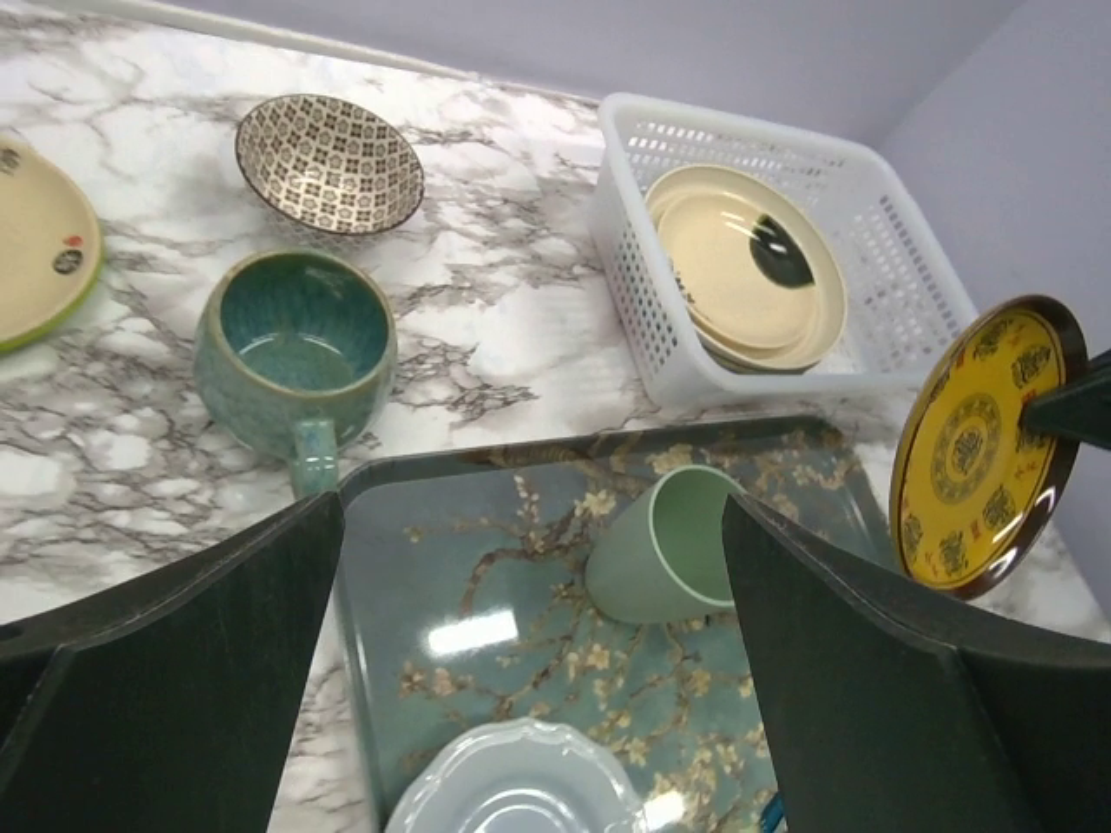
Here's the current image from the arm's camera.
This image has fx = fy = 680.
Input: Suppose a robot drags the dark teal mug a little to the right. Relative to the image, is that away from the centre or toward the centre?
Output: Toward the centre.
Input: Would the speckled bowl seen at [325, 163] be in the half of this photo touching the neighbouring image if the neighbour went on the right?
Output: No.
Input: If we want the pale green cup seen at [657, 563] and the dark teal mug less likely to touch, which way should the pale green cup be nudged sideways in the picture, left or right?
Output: Right.
